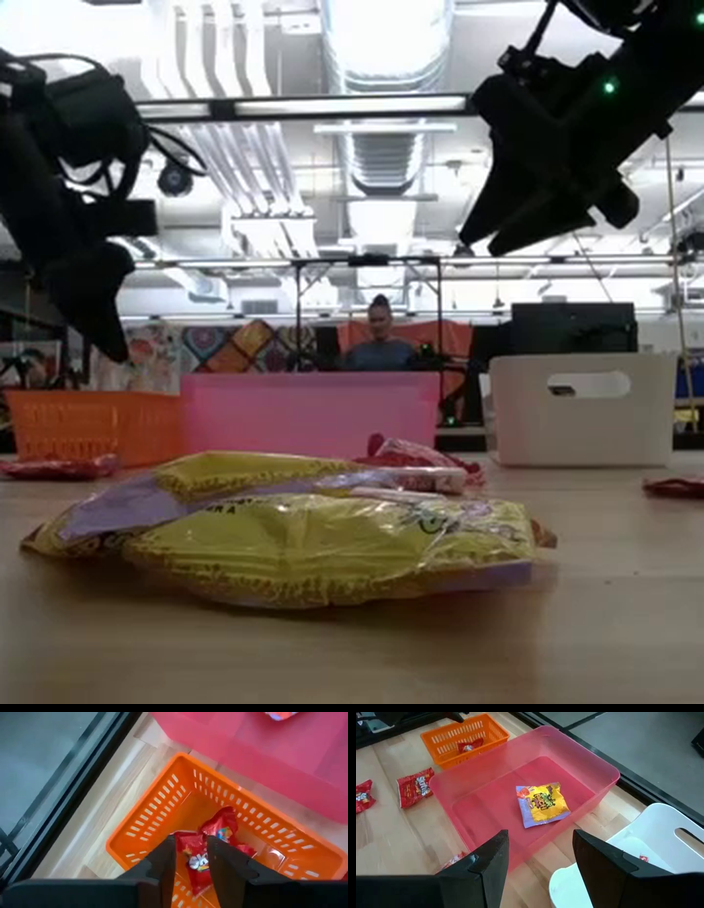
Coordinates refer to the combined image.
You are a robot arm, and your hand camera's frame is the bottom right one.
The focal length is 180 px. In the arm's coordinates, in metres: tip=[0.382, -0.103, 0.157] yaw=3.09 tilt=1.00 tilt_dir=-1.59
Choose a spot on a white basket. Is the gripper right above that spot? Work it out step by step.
White basket: at (660, 848)
Where the gripper would land: (542, 894)
Error right in the image ≈ 0.175 m
Error up in the image ≈ 0.057 m
Image right, in the arm's axes = (cos(yaw), sin(yaw)) = (cos(3.09), sin(3.09)) = (-0.999, 0.052)
Image up, in the arm's axes = (-sin(yaw), cos(yaw)) = (-0.052, -0.999)
Move = error right × image right + error up × image up = 0.175 × (-0.999, 0.052) + 0.057 × (-0.052, -0.999) = (-0.178, -0.048) m
Target = tip + move = (0.382, -0.103) + (-0.178, -0.048) = (0.204, -0.151) m
Distance to move = √((-0.178)² + (-0.048)²) = 0.184 m
Lined up (within 0.02 m)? 0.184 ≥ 0.02, so no
